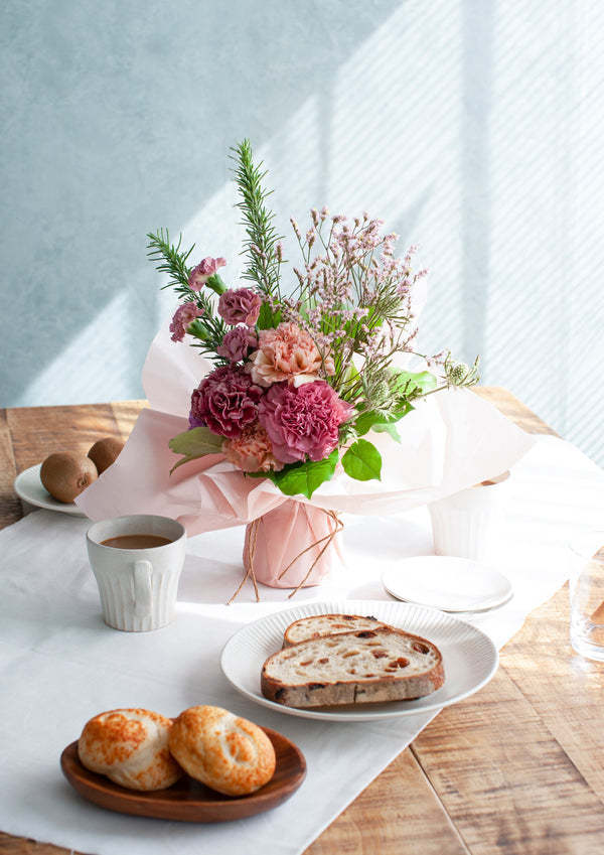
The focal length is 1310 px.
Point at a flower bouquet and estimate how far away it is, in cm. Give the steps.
Position in the image: (299, 395)
Opposite edges: (78, 500), (476, 363)
Size in pixels = √((476 − 78)² + (500 − 363)²) = 421 px
Real size ≈ 38.8 cm
Depth = focal length × real size ÷ size in pixels = 1310 × 38.8 ÷ 421 = 120.7 cm
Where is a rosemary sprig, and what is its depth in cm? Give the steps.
Position in the image: (257, 224)
Opposite edges: (243, 141), (275, 298)
Size in pixels = √((275 − 243)² + (298 − 141)²) = 160 px
Real size ≈ 15.0 cm
Depth = focal length × real size ÷ size in pixels = 1310 × 15.0 ÷ 160 = 122.8 cm
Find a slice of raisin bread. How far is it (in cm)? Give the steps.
Position in the image: (353, 670)
Opposite edges: (261, 678), (442, 662)
Size in pixels = √((442 − 261)² + (678 − 662)²) = 182 px
Real size ≈ 14.2 cm
Depth = focal length × real size ÷ size in pixels = 1310 × 14.2 ÷ 182 = 102.2 cm
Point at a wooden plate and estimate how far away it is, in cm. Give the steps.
Position in the image: (189, 790)
Opposite edges: (81, 794), (300, 784)
Size in pixels = √((300 − 81)² + (794 − 784)²) = 219 px
Real size ≈ 15.2 cm
Depth = focal length × real size ÷ size in pixels = 1310 × 15.2 ÷ 219 = 90.9 cm
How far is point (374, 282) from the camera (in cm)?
118.2
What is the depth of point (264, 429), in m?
1.16
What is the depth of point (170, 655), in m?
1.11
